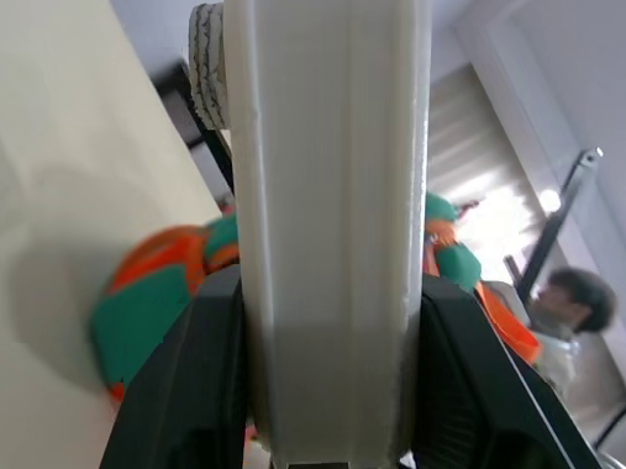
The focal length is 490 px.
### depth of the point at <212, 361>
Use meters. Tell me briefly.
Maybe 0.062 meters.

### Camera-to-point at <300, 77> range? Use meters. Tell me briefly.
About 0.071 meters from the camera.

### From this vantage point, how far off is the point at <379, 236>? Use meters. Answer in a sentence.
Its depth is about 0.071 meters.

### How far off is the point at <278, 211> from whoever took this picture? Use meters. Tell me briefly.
About 0.071 meters from the camera.

